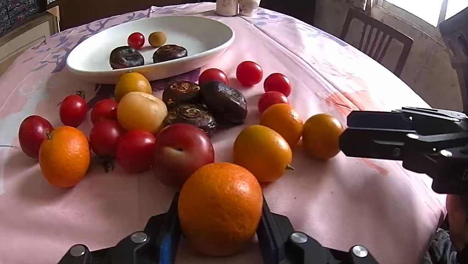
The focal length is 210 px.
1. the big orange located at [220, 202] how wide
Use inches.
1.5 in.
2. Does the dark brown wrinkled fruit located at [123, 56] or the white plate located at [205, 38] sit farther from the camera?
The white plate.
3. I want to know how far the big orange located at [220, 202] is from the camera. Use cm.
8.8 cm.
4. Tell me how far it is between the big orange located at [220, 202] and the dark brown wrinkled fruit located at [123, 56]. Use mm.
208 mm.
